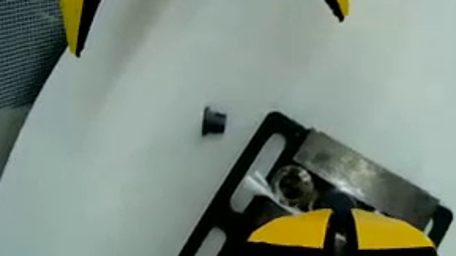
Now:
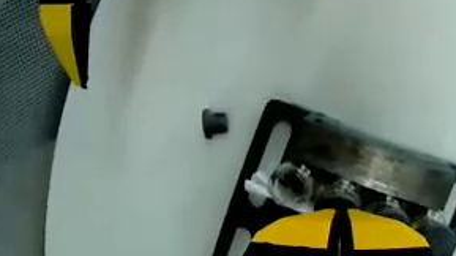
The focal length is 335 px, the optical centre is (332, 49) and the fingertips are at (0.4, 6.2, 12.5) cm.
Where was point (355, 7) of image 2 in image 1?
[360, 43]
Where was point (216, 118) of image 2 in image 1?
[216, 118]
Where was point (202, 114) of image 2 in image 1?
[204, 111]
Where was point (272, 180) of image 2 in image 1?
[268, 181]
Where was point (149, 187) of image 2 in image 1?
[125, 172]
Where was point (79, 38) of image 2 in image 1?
[89, 5]
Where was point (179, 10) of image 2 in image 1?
[189, 10]
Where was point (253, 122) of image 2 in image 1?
[251, 128]
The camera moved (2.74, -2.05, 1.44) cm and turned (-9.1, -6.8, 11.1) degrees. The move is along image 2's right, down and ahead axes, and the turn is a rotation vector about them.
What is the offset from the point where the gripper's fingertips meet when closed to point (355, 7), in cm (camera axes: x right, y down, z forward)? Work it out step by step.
In image 1: (360, 43)
Lens distortion: small
Without the rotation = (360, 43) rotated by (9.1, 6.8, -11.1) degrees = (394, -21)
Parallax in x = 394 − 355 = 39 px
Pixels from centre = 394 − 332 = 62 px
Depth = (focal length × move right − pixels from centre × move ahead) ÷ parallax = (335 × 2.74 − 62 × 1.44) ÷ 39 = (917.9 − 89.28) ÷ 39 = 828.62 ÷ 39 = 21.2 cm
Right of the camera = (x − centre x) × depth ÷ focal length = (355 − 332) × 21.2 ÷ 335 = 1.5 cm
Down from the camera = (y − centre y) × depth ÷ focal length = (7 − 49) × 21.2 ÷ 335 = -2.7 cm
From the fingertips = (right, down, depth) − fingertips = (1.5, -2.7, 21.2) − (0.4, 6.2, 12.5) = (1.1, -8.9, 8.7) cm
Between the fingers? no
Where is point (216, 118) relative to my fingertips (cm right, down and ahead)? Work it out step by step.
In image 1: (216, 118)
Lens distortion: small
Without the rotation = (216, 118) rotated by (9.1, 6.8, -11.1) degrees = (270, 79)
Parallax in x = 270 − 216 = 54 px
Pixels from centre = 270 − 332 = -62 px
Depth = (focal length × move right − pixels from centre × move ahead) ÷ parallax = (335 × 2.74 − (-62) × 1.44) ÷ 54 = (917.9 − (-89.28)) ÷ 54 = 1007.18 ÷ 54 = 18.7 cm
Right of the camera ≈ -6.9 cm
Down from the camera ≈ 4.1 cm
From the fingertips = (right, down, depth) − fingertips = (-6.9, 4.1, 18.7) − (0.4, 6.2, 12.5) = (-7.3, -2.1, 6.2) cm
Between the fingers? no
